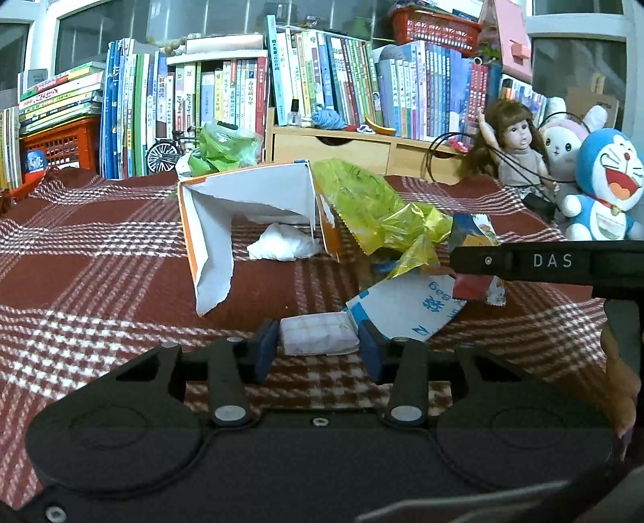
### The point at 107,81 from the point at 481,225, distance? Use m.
0.67 m.

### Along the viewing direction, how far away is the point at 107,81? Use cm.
41 cm.

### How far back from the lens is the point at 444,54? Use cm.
52 cm.

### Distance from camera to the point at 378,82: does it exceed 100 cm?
No.

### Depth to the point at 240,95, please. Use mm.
519 mm.

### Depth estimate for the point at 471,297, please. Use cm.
20 cm.

